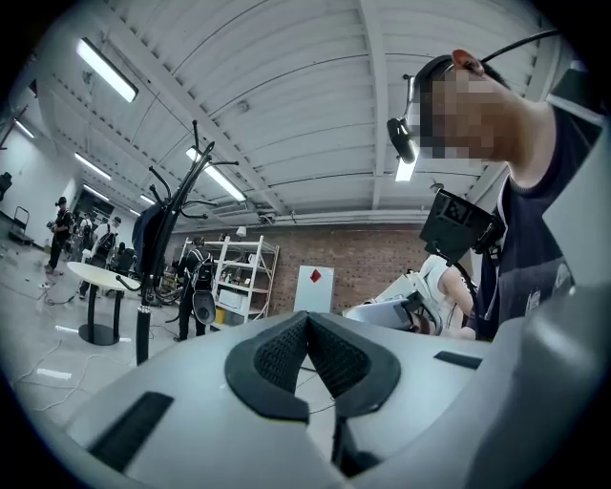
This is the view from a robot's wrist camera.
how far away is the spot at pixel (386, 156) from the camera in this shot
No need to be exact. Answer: 63 inches
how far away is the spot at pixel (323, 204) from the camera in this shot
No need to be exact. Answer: 115 inches
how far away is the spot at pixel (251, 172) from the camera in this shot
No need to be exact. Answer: 83 inches
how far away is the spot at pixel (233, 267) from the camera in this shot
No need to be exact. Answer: 128 inches
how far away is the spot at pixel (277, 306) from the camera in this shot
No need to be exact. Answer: 106 inches
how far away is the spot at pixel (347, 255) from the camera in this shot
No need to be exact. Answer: 103 inches
